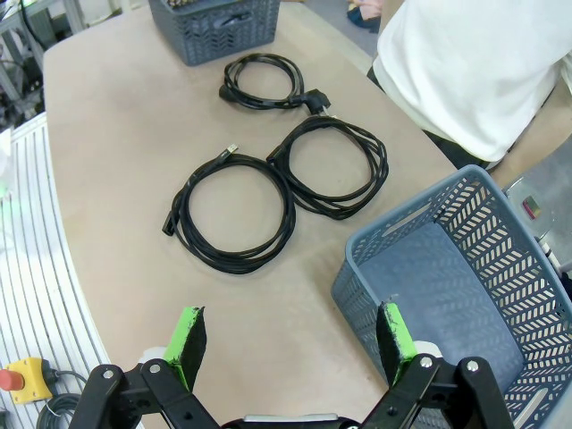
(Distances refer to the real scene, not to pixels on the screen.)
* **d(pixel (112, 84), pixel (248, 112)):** 29.9 cm
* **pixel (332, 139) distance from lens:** 50.5 cm
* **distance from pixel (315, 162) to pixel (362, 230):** 21.4 cm
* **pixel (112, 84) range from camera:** 53.9 cm
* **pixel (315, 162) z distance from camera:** 48.2 cm
